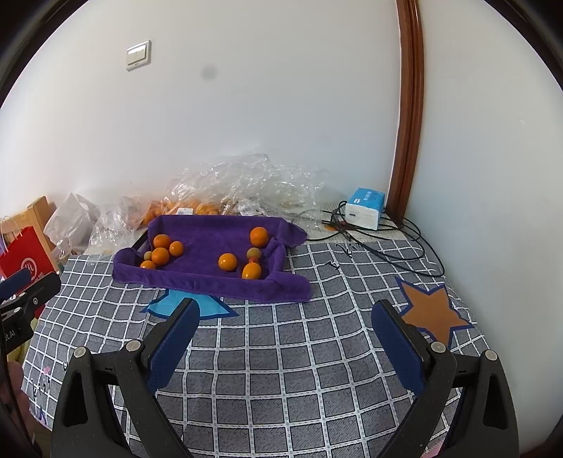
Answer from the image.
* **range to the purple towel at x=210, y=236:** 48.1 cm
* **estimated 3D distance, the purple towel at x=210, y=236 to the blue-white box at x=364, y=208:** 37.2 cm
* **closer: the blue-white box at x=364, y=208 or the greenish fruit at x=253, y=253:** the greenish fruit
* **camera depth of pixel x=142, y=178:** 56.3 cm
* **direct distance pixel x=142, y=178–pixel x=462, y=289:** 93.7 cm
